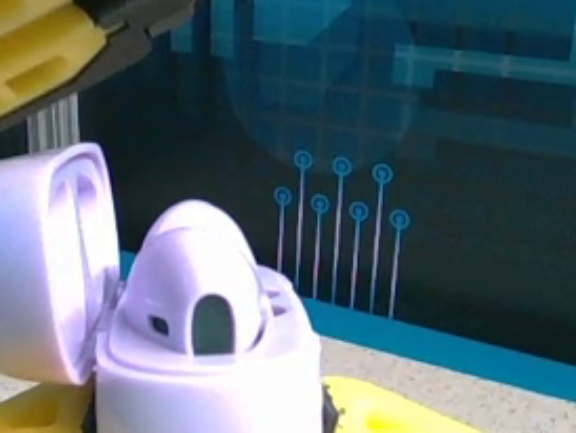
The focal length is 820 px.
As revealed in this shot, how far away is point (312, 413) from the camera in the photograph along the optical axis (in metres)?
0.07

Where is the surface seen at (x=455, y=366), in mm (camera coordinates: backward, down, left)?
(-696, 120, -134)

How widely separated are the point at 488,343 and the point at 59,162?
0.69 m

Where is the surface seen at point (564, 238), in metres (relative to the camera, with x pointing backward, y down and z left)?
(-0.675, 0.016, -0.216)

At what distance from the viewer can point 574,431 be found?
0.61 meters

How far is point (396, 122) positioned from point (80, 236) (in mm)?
634

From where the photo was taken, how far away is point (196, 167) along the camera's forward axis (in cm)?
79.3

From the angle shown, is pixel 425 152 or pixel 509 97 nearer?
pixel 509 97

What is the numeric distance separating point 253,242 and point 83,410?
2.355 feet

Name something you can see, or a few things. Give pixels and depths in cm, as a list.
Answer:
- earbud (198, 303): 6.7 cm

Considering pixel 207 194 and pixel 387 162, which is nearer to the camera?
pixel 387 162

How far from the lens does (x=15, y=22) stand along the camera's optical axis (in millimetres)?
92

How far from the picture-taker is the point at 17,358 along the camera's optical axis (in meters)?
0.07

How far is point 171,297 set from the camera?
68 millimetres

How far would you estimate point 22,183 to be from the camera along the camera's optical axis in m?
0.07

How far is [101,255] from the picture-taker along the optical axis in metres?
0.08

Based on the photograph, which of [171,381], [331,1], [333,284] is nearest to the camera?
[171,381]

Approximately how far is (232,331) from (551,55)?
61.0 centimetres
